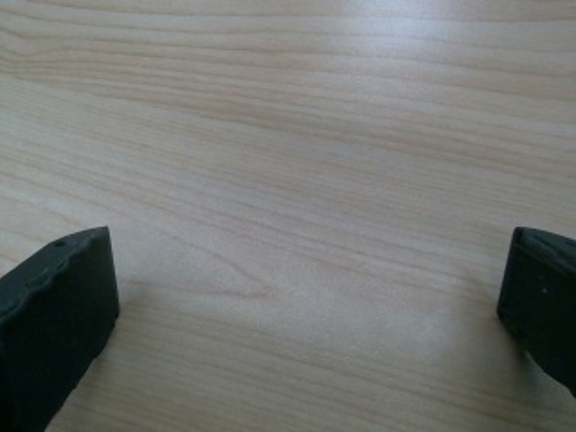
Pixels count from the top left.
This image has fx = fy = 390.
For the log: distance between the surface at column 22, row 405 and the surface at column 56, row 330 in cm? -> 1.2
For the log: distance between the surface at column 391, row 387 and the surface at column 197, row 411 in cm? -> 4.5
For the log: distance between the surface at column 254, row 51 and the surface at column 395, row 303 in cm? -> 9.6
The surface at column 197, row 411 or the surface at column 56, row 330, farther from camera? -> surface at column 197, row 411
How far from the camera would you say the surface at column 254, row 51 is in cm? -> 13.6
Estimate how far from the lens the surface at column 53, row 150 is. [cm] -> 11.5
